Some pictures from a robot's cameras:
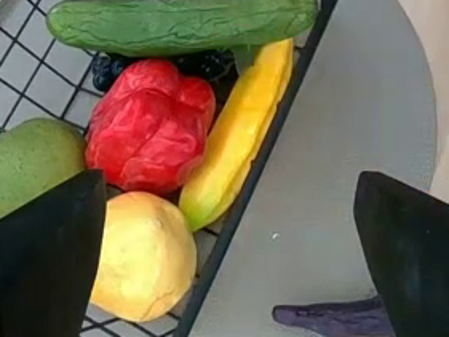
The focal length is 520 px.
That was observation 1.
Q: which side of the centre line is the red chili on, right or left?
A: left
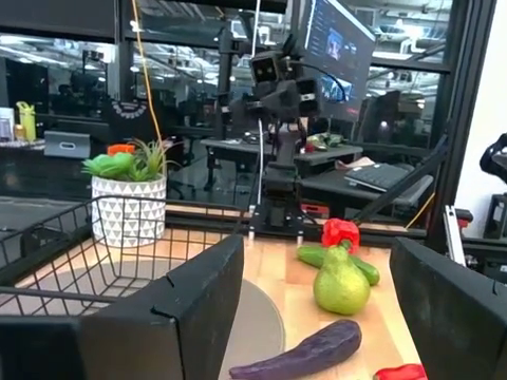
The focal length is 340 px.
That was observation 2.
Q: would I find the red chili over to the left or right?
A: right
